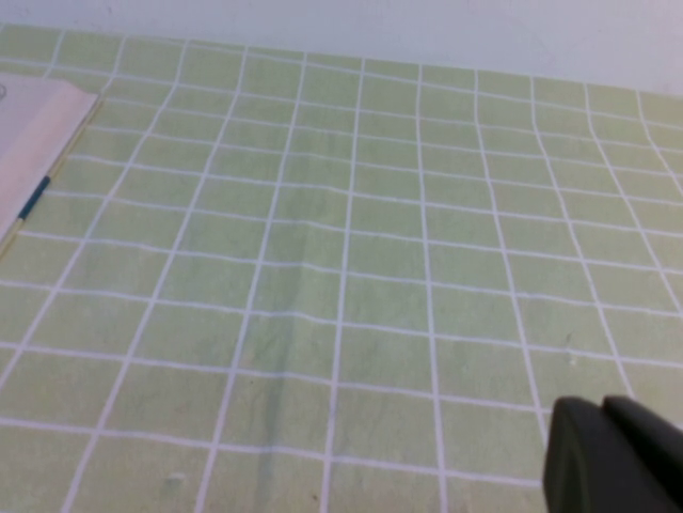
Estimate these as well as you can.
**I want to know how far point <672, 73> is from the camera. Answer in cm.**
~56.1 centimeters.

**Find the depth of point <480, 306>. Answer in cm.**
~35.2 centimeters.

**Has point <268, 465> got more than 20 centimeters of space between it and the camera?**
Yes.

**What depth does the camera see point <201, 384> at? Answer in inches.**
~11.5 inches.

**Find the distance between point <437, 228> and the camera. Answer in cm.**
~40.3 centimeters.

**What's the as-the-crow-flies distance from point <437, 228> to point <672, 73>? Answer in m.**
~0.311 meters.

